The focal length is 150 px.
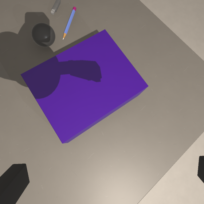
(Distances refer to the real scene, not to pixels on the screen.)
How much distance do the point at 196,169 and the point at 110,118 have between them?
100.8 centimetres

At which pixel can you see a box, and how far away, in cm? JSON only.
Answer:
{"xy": [84, 85], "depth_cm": 31.2}

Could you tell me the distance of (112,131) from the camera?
367 mm

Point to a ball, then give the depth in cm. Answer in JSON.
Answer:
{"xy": [43, 34], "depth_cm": 35.9}

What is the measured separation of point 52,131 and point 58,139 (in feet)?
0.082

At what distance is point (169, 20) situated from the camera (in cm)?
133.4

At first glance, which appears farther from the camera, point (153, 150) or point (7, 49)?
point (7, 49)

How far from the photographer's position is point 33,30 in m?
0.360

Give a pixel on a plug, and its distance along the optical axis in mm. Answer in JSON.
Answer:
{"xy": [55, 6], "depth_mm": 428}

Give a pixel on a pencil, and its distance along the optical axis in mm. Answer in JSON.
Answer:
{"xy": [69, 22], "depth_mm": 422}

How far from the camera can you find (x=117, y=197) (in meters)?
0.333

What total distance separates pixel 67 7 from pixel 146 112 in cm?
37.6

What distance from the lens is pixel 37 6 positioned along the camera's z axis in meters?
0.437

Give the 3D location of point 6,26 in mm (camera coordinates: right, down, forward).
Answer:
(-260, -203, 414)

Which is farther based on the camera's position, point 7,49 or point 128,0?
point 128,0

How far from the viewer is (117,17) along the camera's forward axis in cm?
44.8

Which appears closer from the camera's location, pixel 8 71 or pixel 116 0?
pixel 8 71

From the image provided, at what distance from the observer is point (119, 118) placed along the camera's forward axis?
14.79 inches

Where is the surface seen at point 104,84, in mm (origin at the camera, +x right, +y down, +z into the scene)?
(6, -37, 316)

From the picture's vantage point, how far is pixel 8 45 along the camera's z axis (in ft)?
1.318

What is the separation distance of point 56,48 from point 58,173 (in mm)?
309
